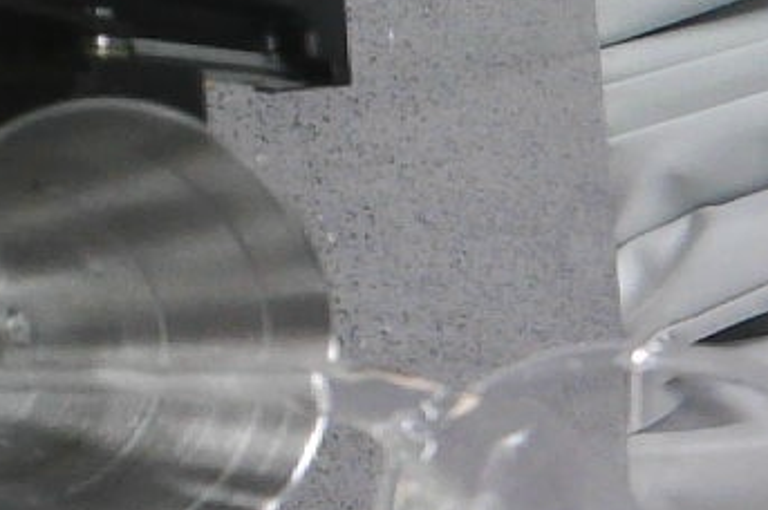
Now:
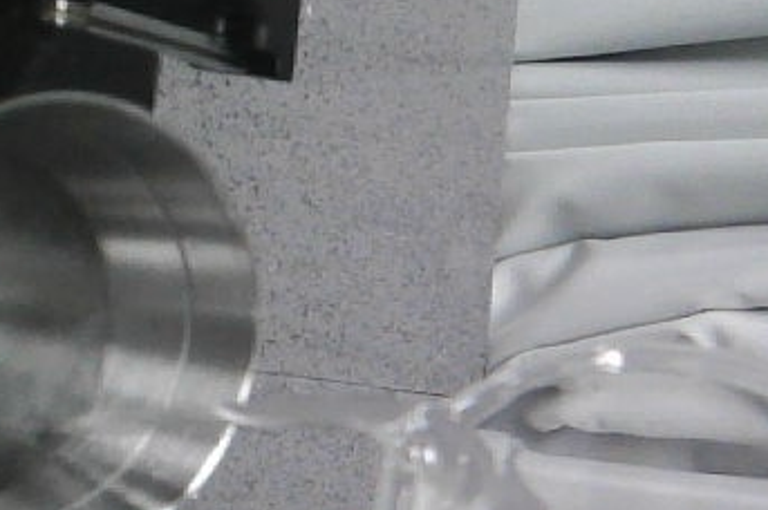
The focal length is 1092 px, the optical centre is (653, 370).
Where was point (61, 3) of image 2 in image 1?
[101, 40]
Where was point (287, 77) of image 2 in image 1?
[346, 80]
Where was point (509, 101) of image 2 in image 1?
[602, 86]
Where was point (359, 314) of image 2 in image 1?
[491, 321]
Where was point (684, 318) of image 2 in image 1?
out of view
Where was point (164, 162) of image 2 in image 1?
moved
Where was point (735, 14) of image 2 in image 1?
out of view
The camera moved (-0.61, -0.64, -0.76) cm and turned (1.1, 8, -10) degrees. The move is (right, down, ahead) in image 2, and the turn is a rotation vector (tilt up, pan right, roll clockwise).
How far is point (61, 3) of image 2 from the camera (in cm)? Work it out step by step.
In image 1: (101, 40)
Lens distortion: small
Without the rotation = (101, 40) rotated by (-1.1, -8, 10) degrees = (-29, -75)
Parallax in x = -29 - 61 = -90 px
Pixels from centre = -29 - 653 = -682 px
Depth = (focal length × move right - pixels from centre × move ahead) / parallax = (1092 × (-0.61) - (-682) × (-0.76)) / (-90) = (-666.12 - 518.32) / (-90) = -1184.44 / (-90) = 13.2 cm
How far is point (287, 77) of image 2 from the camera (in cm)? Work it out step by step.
In image 1: (346, 80)
Lens distortion: small
Without the rotation = (346, 80) rotated by (-1.1, -8, 10) degrees = (234, 25)
Parallax in x = 234 - 287 = -53 px
Pixels from centre = 234 - 653 = -419 px
Depth = (focal length × move right - pixels from centre × move ahead) / parallax = (1092 × (-0.61) - (-419) × (-0.76)) / (-53) = (-666.12 - 318.44) / (-53) = -984.56 / (-53) = 18.6 cm
